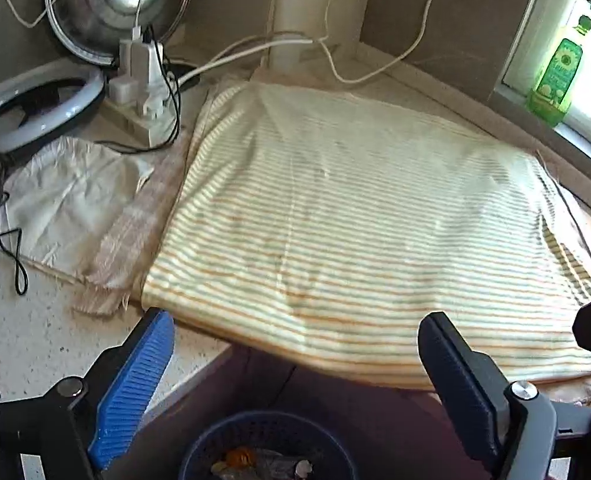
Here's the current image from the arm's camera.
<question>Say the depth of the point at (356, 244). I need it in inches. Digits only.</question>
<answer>14</answer>
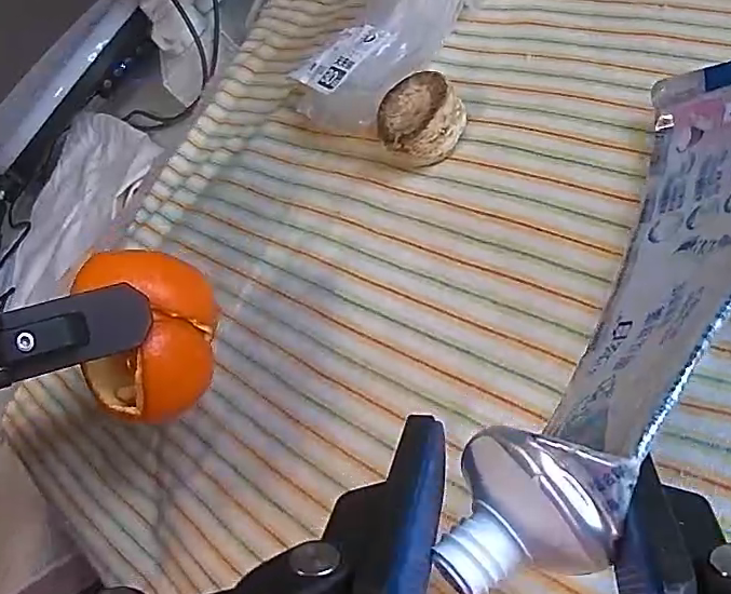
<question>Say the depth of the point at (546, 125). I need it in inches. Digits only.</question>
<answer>9</answer>
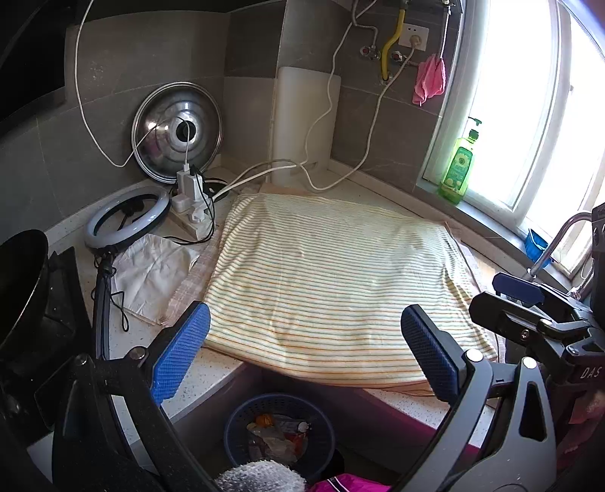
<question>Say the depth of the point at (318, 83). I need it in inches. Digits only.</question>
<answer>22</answer>
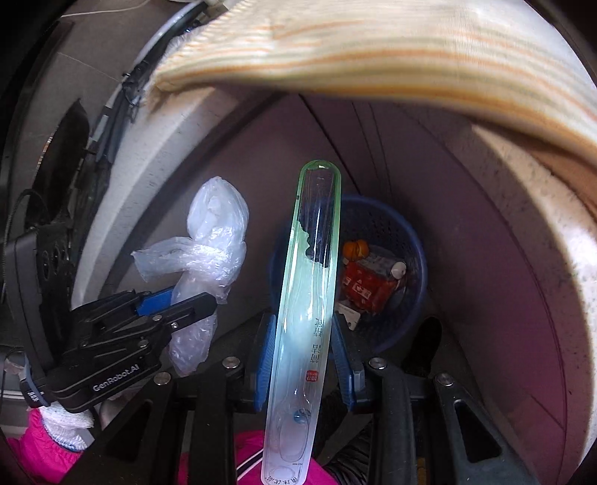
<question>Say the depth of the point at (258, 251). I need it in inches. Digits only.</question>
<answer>18</answer>
